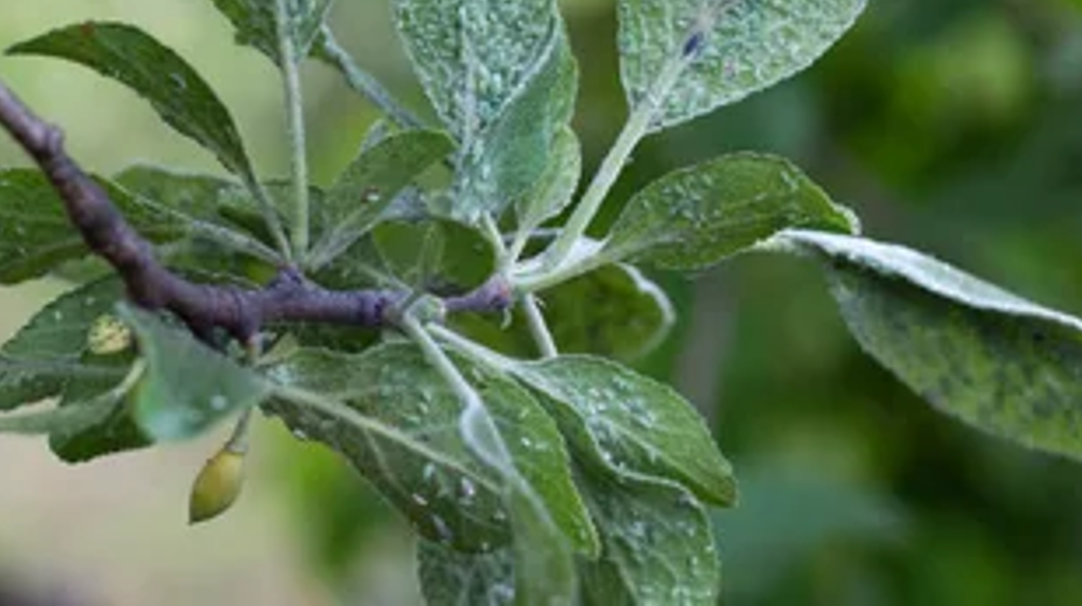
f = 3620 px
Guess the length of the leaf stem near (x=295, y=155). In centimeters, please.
2.2 centimetres, roughly.
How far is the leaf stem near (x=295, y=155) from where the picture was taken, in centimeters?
Its depth is about 39.6 centimetres.
